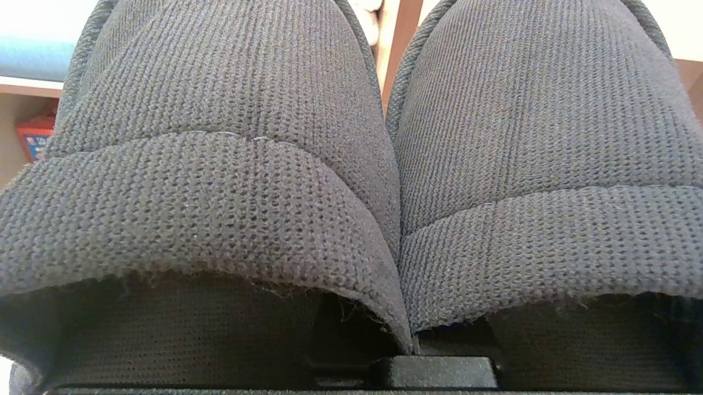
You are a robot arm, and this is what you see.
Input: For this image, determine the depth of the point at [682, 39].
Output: about 24.6 in
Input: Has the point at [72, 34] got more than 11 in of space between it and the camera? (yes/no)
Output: yes
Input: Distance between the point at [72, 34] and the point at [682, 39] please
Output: about 41.9 in
